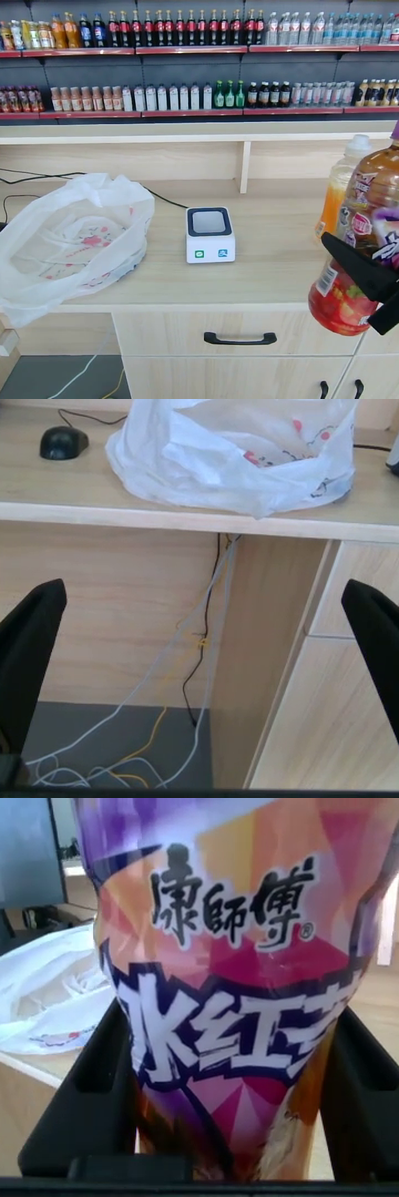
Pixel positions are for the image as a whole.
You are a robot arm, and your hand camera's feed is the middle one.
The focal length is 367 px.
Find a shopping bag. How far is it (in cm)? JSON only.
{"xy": [236, 449], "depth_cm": 26.6}
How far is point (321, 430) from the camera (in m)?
0.497
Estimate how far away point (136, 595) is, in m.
1.010
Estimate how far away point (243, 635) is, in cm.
78.5
